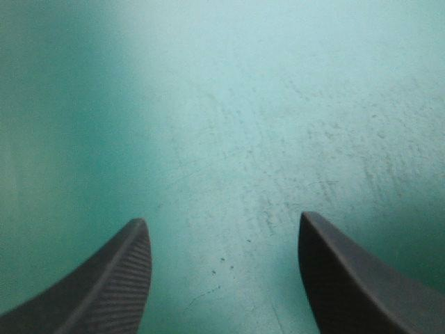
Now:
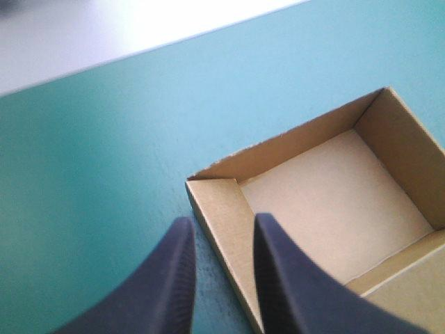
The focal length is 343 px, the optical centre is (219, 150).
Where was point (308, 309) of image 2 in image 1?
on the gripper
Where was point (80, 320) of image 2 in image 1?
on the gripper
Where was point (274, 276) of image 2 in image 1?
on the gripper
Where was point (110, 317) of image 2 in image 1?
on the gripper
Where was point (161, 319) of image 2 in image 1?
on the gripper
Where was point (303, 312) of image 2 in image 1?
on the gripper
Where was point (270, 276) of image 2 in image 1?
on the gripper
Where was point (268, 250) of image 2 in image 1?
on the gripper
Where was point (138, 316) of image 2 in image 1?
on the gripper
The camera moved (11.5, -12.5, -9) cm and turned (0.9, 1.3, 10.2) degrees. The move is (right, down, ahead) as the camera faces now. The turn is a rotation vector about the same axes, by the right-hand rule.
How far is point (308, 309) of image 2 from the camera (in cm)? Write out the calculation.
Same point in image 1: it moves with the camera, so can't triangulate
Depth ~ 6.5 cm
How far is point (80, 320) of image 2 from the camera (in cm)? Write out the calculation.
Same point in image 1: it moves with the camera, so can't triangulate
Depth ~ 6.4 cm
